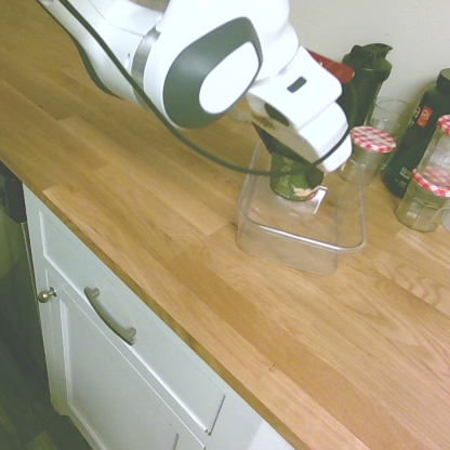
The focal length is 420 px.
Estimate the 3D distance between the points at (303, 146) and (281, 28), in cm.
14.0
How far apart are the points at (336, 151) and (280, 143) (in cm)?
16.6
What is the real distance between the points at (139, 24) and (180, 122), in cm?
10.3
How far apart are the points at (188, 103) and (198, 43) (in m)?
0.049
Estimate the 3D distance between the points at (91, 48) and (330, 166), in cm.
28.1
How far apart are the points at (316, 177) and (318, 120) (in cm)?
14.9
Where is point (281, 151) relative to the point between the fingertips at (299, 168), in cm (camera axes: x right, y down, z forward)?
-2.1, -2.5, 1.6
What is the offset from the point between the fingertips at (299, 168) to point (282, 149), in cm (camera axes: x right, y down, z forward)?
-1.9, -2.8, 1.4
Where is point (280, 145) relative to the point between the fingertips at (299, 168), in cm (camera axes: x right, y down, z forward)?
-2.5, -3.3, 0.6
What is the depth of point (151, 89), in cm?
36.8
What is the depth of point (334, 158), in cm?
45.5
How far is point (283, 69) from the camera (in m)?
0.424
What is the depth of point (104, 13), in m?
0.410
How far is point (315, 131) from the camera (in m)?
0.430
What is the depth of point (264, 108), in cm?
44.6
